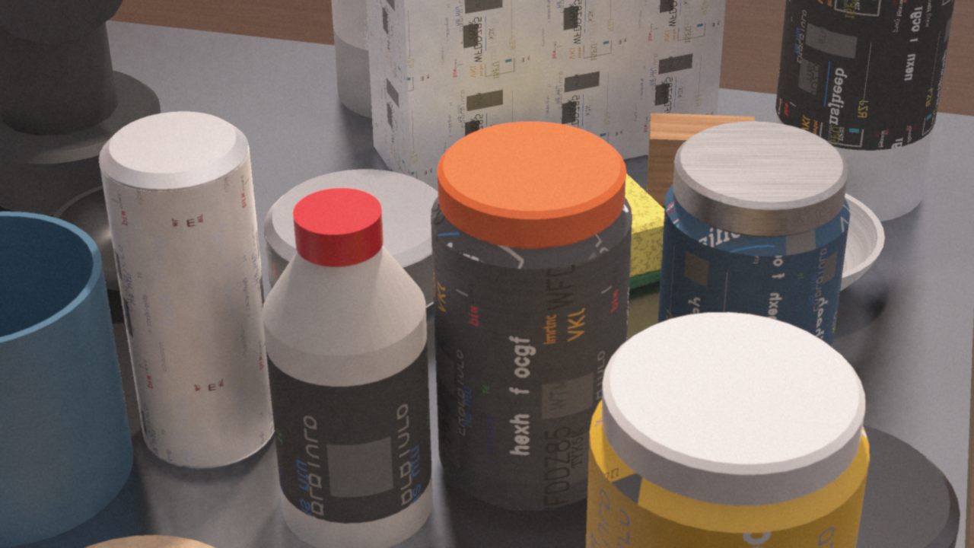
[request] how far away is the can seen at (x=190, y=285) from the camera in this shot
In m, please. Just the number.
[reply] 0.596
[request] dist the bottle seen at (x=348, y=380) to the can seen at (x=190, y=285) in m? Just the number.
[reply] 0.075
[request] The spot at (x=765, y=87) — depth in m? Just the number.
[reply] 2.473
